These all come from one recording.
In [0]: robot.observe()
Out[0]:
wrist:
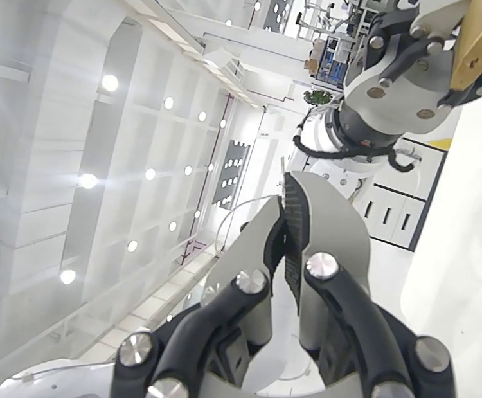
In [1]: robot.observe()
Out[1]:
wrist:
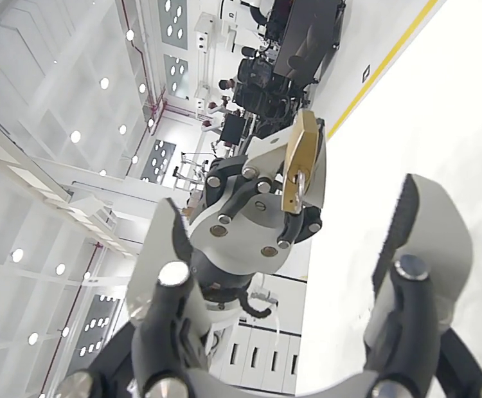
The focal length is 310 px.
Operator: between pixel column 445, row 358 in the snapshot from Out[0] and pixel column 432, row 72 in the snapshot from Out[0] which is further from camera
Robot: Pixel column 432, row 72 in the snapshot from Out[0]
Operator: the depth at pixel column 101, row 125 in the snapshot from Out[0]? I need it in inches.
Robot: ~185.6 inches
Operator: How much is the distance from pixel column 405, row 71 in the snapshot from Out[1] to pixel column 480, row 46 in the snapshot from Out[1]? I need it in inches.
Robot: ~6.2 inches
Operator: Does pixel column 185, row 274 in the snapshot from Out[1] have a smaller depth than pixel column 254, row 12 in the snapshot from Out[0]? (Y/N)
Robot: Y
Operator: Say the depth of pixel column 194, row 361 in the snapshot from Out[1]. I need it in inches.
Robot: ~3.8 inches
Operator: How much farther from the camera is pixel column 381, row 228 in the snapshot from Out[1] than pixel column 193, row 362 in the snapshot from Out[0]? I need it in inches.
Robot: 13.1 inches
